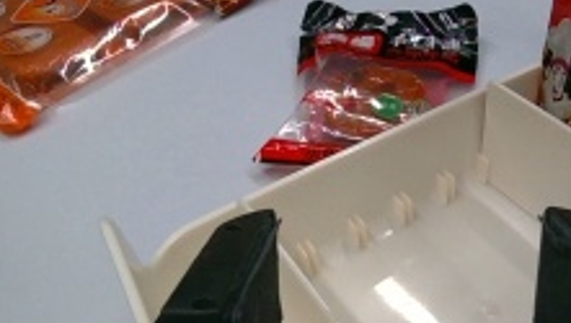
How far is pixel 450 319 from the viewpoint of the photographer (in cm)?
21.7

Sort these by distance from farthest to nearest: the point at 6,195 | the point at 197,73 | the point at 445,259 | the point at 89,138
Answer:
the point at 197,73 → the point at 89,138 → the point at 6,195 → the point at 445,259

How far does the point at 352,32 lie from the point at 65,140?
19.1cm

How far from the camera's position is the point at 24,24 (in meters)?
0.43

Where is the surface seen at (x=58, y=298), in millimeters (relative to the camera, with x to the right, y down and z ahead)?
(-102, 63, 266)

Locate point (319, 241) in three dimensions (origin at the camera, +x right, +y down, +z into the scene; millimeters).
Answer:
(15, 35, 241)

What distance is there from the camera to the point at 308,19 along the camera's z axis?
38.6 cm

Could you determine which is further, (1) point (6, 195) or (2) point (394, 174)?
(1) point (6, 195)

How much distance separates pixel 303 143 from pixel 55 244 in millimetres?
133

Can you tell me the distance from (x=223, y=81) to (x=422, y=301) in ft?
0.70

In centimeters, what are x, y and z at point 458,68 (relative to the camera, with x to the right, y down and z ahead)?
(10.6, -5.7, 33.7)

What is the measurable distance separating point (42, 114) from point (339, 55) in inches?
7.59

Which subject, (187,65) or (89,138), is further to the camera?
(187,65)

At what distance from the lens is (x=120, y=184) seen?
1.047 feet

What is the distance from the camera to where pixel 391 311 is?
0.23m

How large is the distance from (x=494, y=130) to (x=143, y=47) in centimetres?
27.2

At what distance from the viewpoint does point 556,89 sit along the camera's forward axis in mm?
232

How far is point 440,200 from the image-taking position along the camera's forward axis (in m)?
0.26

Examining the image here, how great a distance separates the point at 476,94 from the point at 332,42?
0.14 meters

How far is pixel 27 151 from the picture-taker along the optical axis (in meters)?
0.36

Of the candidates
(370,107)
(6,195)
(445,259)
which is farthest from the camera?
(6,195)

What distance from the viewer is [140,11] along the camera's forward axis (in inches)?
17.11

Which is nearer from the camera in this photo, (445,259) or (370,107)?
(445,259)
